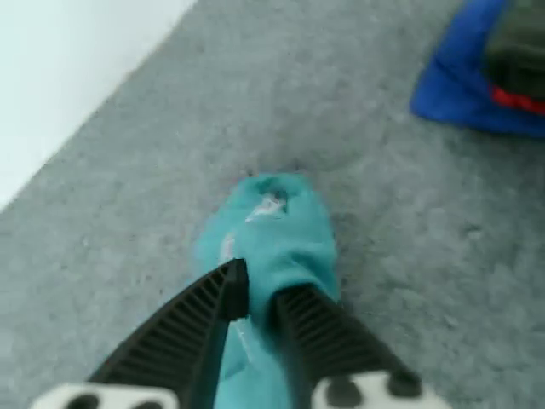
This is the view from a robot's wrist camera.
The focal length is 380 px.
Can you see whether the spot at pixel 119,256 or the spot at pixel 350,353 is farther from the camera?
The spot at pixel 119,256.
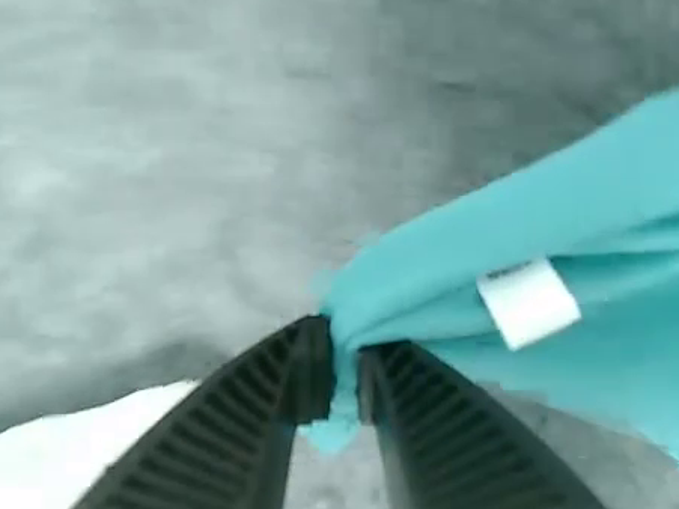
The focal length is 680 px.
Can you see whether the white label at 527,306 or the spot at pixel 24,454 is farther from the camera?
The spot at pixel 24,454.
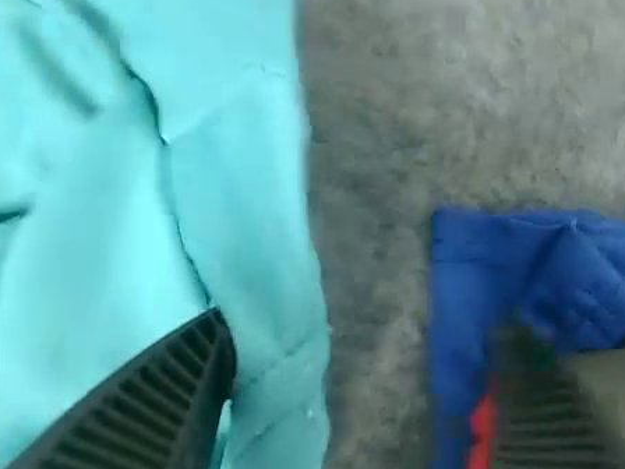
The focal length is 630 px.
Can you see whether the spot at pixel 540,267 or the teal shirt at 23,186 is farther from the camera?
The spot at pixel 540,267.
